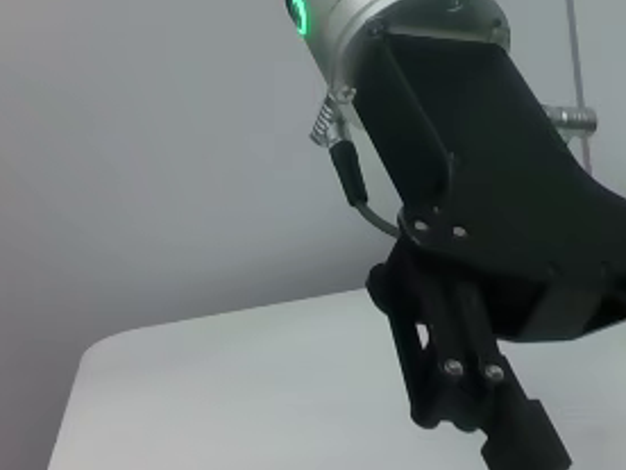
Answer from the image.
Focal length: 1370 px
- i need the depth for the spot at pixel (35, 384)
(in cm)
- 81.5 centimetres
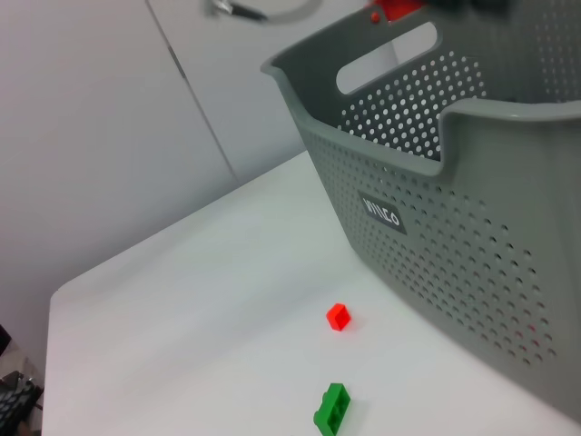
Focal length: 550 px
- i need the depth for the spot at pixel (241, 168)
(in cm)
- 79.7 centimetres
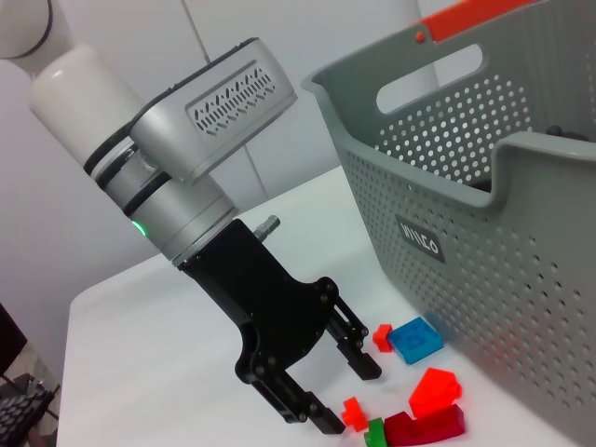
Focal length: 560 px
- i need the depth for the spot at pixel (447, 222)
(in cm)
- 29.4 centimetres
